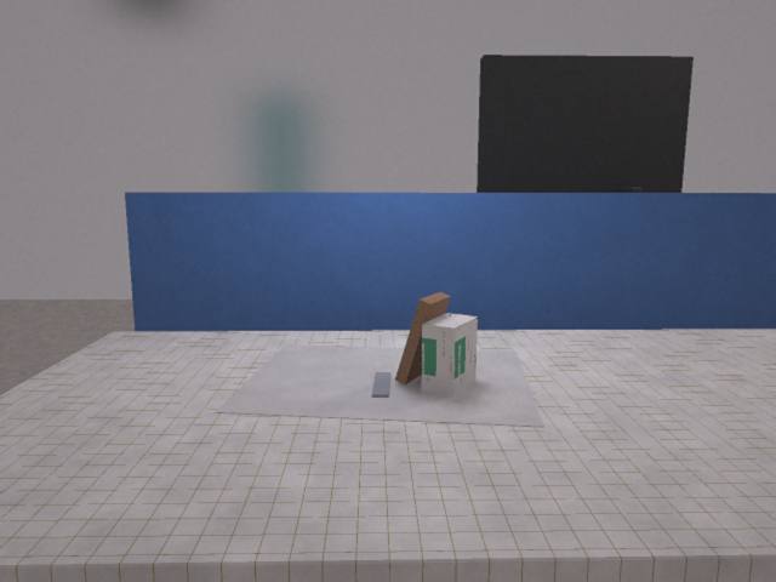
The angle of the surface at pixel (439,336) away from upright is 0 deg.
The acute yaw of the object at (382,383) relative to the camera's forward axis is 2 deg.
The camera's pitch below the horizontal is 10 deg.
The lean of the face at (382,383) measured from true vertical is 89 deg.
